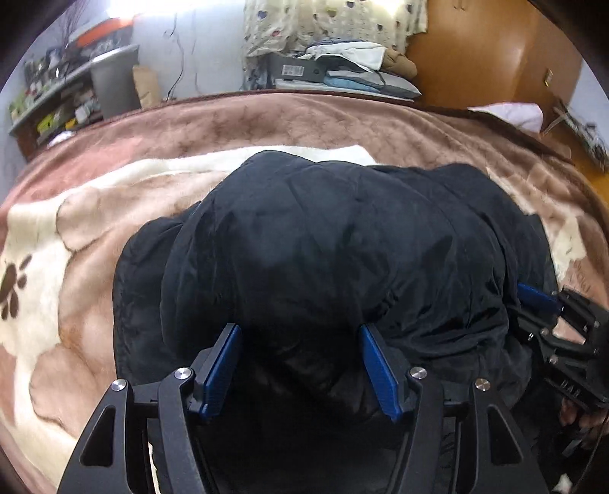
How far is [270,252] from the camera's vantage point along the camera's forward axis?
11.1 centimetres

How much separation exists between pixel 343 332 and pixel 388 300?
0.093 ft

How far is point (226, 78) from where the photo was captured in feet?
2.982

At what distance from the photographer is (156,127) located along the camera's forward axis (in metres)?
0.340

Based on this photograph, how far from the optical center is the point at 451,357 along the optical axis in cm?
11.3

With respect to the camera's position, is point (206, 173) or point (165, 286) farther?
point (206, 173)

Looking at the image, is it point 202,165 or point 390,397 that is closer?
point 390,397

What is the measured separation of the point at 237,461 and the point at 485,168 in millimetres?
613

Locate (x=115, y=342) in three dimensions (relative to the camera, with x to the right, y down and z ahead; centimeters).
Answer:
(-13.4, 5.5, 12.2)

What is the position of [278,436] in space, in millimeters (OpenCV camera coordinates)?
(-13, 96, 106)

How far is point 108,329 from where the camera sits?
6.52 inches

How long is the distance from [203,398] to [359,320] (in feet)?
0.257

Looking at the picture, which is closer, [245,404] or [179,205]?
[245,404]

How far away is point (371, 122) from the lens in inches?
15.68

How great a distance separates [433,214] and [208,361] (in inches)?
5.87

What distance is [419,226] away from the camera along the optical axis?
0.124 meters

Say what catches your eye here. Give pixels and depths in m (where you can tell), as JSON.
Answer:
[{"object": "black padded jacket", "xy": [335, 243], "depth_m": 0.114}, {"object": "orange wardrobe", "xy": [495, 57]}]

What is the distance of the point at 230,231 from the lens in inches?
4.59
